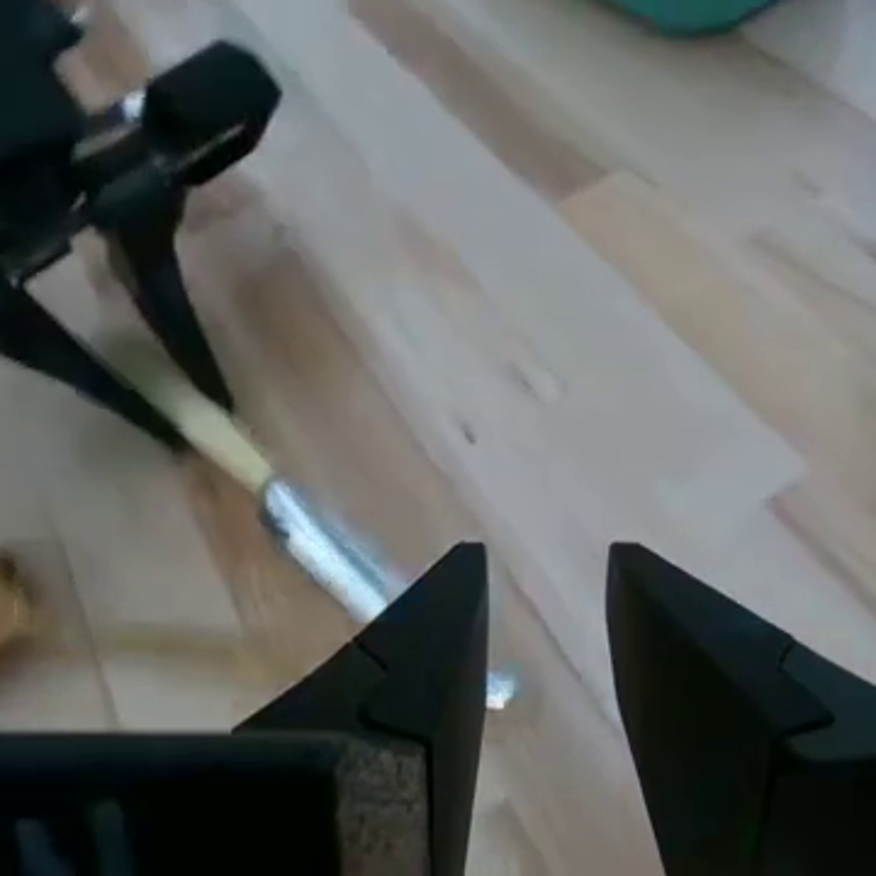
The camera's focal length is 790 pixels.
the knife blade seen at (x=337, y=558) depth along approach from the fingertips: 13 cm
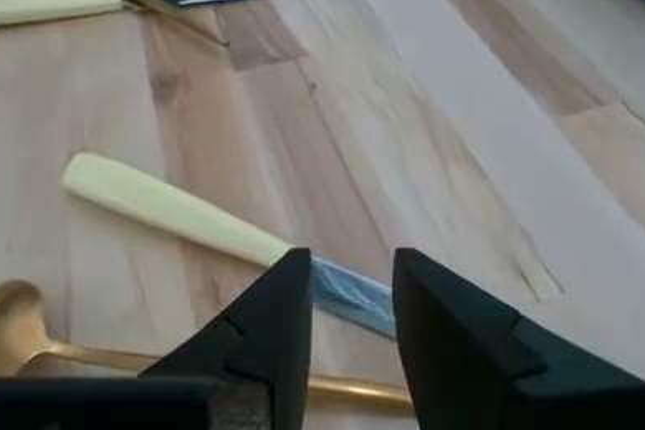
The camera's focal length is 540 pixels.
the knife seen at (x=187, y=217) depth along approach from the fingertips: 10 cm
